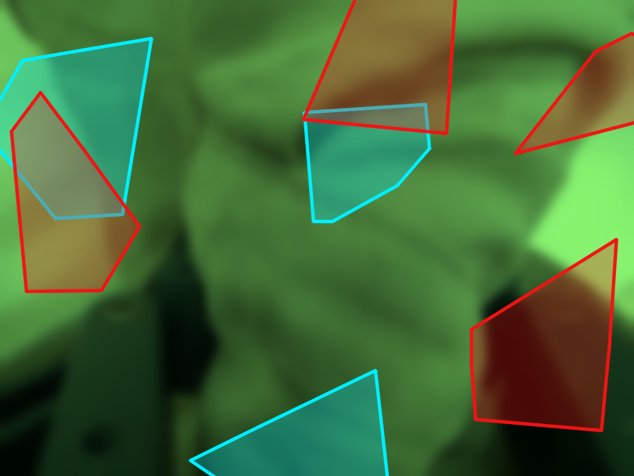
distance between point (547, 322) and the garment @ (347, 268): 4 cm.
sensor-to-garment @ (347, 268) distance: 6 cm.
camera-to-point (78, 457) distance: 4 cm.
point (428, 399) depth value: 6 cm.
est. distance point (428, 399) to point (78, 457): 5 cm.
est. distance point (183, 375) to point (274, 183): 4 cm.
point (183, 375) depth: 8 cm.
